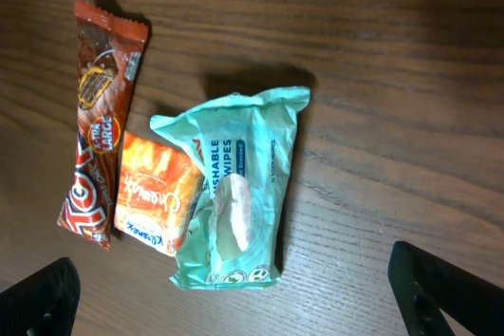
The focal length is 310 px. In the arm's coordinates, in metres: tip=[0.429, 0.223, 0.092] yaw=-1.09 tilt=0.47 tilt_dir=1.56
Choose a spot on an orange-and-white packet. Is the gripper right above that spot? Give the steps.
Orange-and-white packet: pixel (161, 176)
Going straight down, the gripper lands at: (283, 203)
Offset right in the image ≈ -0.074 m
Offset up in the image ≈ 0.007 m
Image right, in the arm's axes = (cos(yaw), sin(yaw)) = (cos(-1.09), sin(-1.09)) = (0.462, -0.887)
Image up, in the arm's axes = (-sin(yaw), cos(yaw)) = (0.887, 0.462)
Move = offset right * image right + offset up * image up = -0.074 * (0.462, -0.887) + 0.007 * (0.887, 0.462) = (-0.028, 0.069) m
New position = tip + move = (0.429, 0.223) + (-0.028, 0.069) = (0.401, 0.292) m
Distance to move = sqrt((-0.028)^2 + 0.069^2) = 0.074 m
Lined up (within 0.02 m)? 0.074 >= 0.02, so no
